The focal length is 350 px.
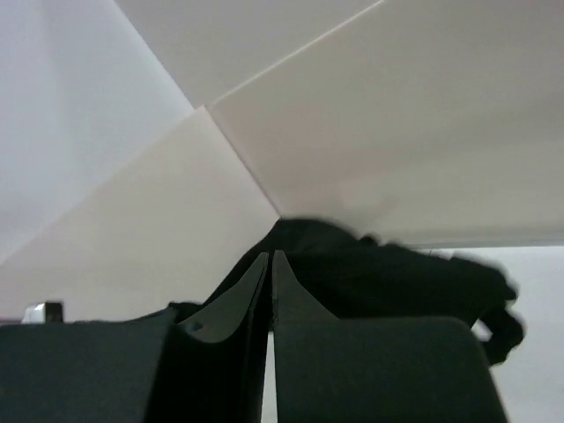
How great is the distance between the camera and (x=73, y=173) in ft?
2.404

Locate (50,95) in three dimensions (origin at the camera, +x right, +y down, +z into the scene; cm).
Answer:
(-48.4, -24.7, 71.2)

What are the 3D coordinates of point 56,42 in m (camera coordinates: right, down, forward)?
(-0.481, -0.365, 0.727)

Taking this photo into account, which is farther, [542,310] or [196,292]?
[196,292]

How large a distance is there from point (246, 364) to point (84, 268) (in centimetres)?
79.7

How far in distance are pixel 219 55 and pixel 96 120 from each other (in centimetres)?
32.1

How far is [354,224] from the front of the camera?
1008mm

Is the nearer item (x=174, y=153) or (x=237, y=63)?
(x=237, y=63)

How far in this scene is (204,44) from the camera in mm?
824

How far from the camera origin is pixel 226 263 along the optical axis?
996 millimetres

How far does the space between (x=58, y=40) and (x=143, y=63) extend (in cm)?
18.3

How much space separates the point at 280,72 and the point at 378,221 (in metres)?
0.462

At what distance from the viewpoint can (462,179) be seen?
0.716m

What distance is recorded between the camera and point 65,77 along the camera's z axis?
0.734 meters

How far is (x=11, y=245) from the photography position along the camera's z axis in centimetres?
65.1

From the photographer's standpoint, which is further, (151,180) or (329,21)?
(151,180)

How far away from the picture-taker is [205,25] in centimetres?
78.2

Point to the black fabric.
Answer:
(397, 278)
